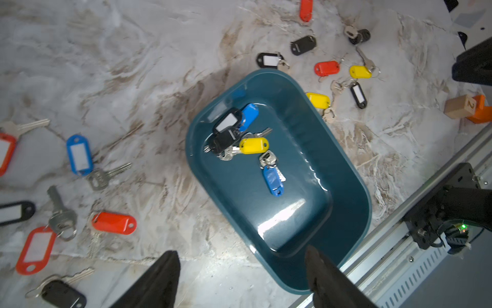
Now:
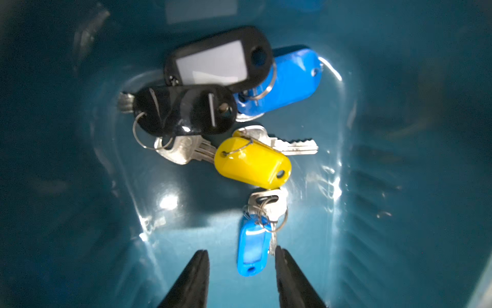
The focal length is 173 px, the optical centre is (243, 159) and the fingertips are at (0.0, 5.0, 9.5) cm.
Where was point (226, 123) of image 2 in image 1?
[237, 136]
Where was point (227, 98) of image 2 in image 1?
[234, 129]
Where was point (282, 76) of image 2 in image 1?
[246, 114]
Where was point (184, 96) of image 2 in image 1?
[222, 135]
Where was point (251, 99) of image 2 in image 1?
[241, 125]
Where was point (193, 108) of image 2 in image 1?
[226, 137]
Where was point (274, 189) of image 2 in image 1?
[266, 151]
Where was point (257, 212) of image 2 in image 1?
[265, 163]
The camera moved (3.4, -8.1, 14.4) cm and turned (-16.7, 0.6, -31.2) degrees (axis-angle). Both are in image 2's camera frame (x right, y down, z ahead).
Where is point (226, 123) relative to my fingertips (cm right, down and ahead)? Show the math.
Match in image 1: (237, 136)
Lens distortion: small
Without the rotation = (237, 136) rotated by (16.7, -0.6, 31.2) degrees = (263, 83)
Shift in y = 83 - 123 = -40 px
Pixels from centre = 83 - 159 = -76 px
Depth = (focal length * move down - pixels from centre * move ahead) / shift = (173 * (-8.1) - (-76) * 14.4) / (-40) = (-1401.3 - (-1094.4)) / (-40) = -306.9 / (-40) = 7.7 cm
Right of the camera = (x - centre x) * depth / focal length = (226 - 243) * 7.7 / 173 = -0.8 cm
Down from the camera = (y - centre y) * depth / focal length = (123 - 159) * 7.7 / 173 = -1.6 cm
From the fingertips = (right, down, depth) - fingertips = (-0.8, -1.6, 7.7) - (0.0, 5.0, 9.5) = (-0.8, -6.6, -1.8) cm
Between the fingers? no
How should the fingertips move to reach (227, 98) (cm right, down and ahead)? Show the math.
Match in image 1: (234, 129)
Lens distortion: small
Without the rotation = (234, 129) rotated by (16.7, -0.6, 31.2) degrees = (264, 74)
Shift in x = 264 - 227 = 37 px
Pixels from centre = 264 - 243 = 21 px
Depth = (focal length * move right - pixels from centre * move ahead) / shift = (173 * 3.4 - 21 * 14.4) / 37 = (588.2 - 302.4) / 37 = 285.8 / 37 = 7.7 cm
Right of the camera = (x - centre x) * depth / focal length = (227 - 243) * 7.7 / 173 = -0.7 cm
Down from the camera = (y - centre y) * depth / focal length = (98 - 159) * 7.7 / 173 = -2.7 cm
From the fingertips = (right, down, depth) - fingertips = (-0.7, -2.7, 7.7) - (0.0, 5.0, 9.5) = (-0.7, -7.7, -1.8) cm
Between the fingers? no
